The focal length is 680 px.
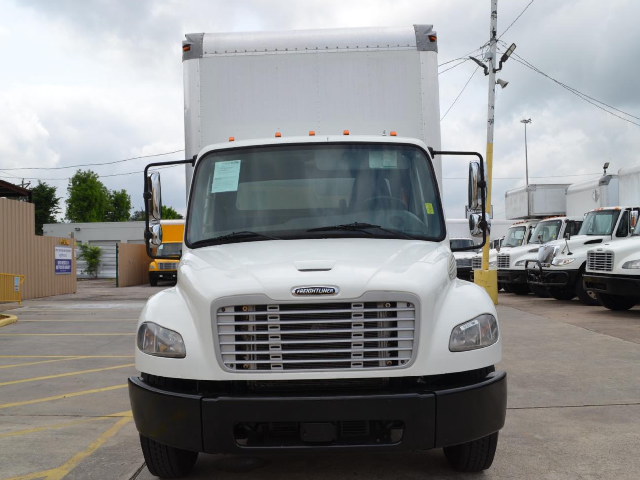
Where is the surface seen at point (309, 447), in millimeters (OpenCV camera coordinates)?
(-55, 1087, 3557)

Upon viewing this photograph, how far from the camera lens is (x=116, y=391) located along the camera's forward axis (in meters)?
7.03

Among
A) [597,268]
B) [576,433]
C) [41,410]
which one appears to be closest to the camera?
[576,433]

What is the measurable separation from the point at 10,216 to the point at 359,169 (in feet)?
62.9

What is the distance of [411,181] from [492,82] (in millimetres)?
15510

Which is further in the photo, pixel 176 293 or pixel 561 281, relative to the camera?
pixel 561 281

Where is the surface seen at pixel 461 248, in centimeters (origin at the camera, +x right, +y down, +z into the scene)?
(109, 7, 527)

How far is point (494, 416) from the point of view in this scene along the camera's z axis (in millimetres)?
3776

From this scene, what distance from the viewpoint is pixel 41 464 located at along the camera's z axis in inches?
181

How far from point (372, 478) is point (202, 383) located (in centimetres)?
132

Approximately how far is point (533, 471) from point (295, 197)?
7.81ft

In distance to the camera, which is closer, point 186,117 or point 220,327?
point 220,327

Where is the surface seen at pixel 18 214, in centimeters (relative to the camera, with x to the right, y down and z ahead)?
(-972, -81, 2175)

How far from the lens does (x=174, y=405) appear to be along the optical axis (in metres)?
3.65

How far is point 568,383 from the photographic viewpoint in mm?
7093

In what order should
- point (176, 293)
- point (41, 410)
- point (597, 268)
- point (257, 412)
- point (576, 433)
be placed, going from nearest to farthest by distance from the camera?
point (257, 412) → point (176, 293) → point (576, 433) → point (41, 410) → point (597, 268)

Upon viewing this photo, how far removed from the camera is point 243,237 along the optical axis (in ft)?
15.1

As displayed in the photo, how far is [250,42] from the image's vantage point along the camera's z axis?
6421 millimetres

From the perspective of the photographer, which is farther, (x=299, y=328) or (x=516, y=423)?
(x=516, y=423)

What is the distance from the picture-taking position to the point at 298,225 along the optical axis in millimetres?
4639

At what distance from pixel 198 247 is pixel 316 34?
2804 millimetres

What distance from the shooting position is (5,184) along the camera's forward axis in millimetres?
24643

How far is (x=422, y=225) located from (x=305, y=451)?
188cm
